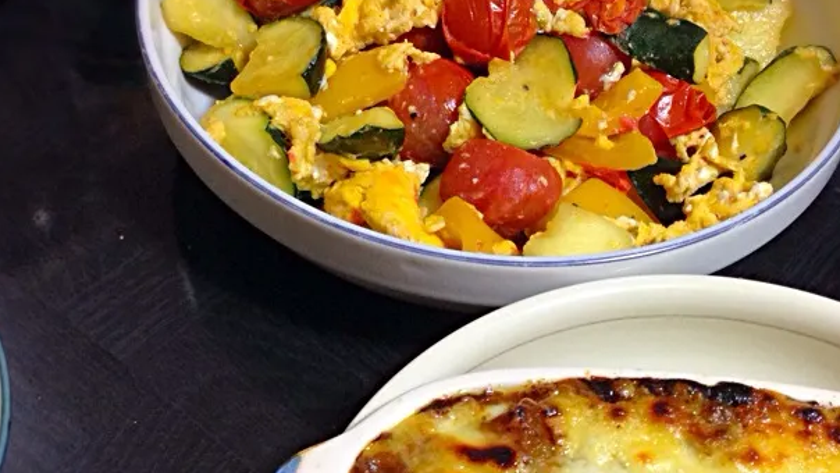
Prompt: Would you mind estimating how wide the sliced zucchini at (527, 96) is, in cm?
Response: 2.8 centimeters.

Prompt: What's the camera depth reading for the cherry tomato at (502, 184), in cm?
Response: 36.6 centimeters.

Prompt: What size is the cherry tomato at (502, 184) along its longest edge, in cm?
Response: 2.9 centimeters.

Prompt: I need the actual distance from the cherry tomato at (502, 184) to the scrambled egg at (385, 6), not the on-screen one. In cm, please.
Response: 6.8 centimeters.

